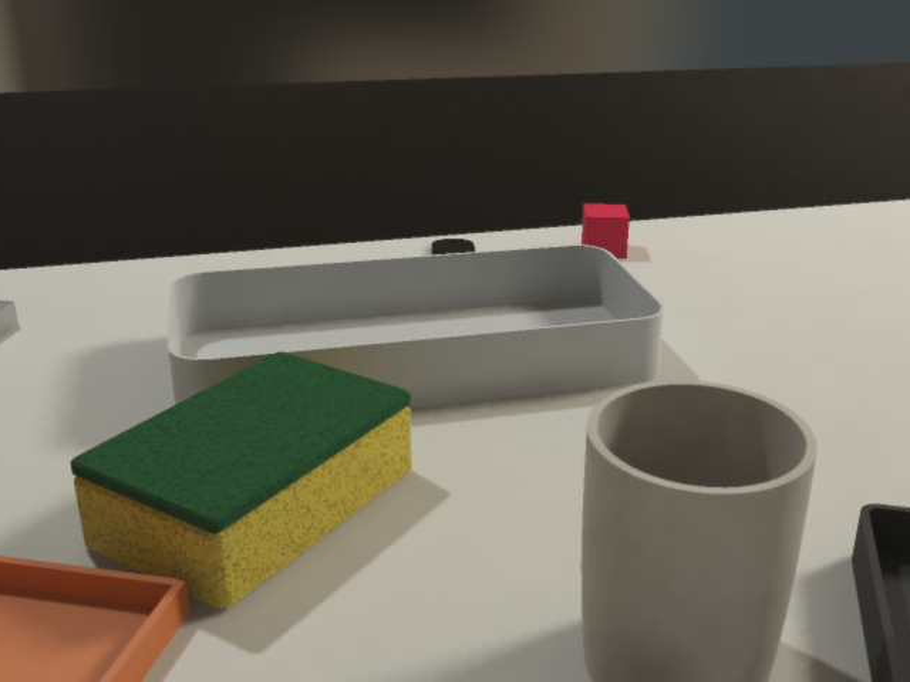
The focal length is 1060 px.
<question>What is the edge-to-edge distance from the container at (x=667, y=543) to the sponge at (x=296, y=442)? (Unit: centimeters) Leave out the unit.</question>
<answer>10.4</answer>
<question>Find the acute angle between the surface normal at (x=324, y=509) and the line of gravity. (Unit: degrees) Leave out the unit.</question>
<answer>90</answer>
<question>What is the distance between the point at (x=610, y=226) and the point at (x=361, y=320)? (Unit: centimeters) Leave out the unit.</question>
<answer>18.0</answer>
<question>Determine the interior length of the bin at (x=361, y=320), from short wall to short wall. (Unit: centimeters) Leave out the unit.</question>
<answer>22.7</answer>
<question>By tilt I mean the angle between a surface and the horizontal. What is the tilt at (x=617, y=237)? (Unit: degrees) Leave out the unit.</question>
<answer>90</answer>
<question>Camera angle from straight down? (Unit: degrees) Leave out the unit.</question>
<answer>65</answer>
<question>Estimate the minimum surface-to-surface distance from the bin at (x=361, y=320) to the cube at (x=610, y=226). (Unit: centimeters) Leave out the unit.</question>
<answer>7.2</answer>
